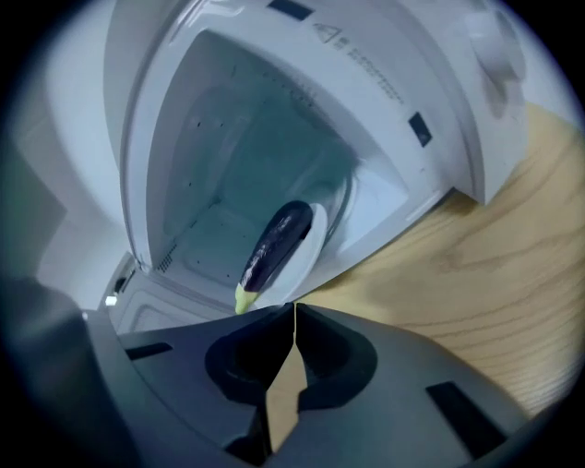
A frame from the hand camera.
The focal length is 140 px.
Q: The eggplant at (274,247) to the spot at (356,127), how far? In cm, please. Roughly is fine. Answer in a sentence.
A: A string stretched from the eggplant at (274,247) to the spot at (356,127) would measure 14 centimetres.
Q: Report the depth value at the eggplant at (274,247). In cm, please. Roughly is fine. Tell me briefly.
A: The scene depth at the eggplant at (274,247) is 16 centimetres.
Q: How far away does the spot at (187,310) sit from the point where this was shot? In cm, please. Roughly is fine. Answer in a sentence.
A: From the viewpoint of this photo, the spot at (187,310) is 17 centimetres away.
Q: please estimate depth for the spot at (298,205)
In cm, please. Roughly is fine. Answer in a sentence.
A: The camera sees the spot at (298,205) at a depth of 16 centimetres.
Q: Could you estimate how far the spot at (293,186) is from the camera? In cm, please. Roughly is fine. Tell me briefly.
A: The spot at (293,186) is at a depth of 35 centimetres.
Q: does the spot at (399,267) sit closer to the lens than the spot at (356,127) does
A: no
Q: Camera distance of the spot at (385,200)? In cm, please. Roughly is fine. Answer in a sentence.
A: The estimated depth of the spot at (385,200) from the camera is 11 centimetres.
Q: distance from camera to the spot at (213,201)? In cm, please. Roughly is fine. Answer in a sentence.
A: The spot at (213,201) has a depth from the camera of 34 centimetres.
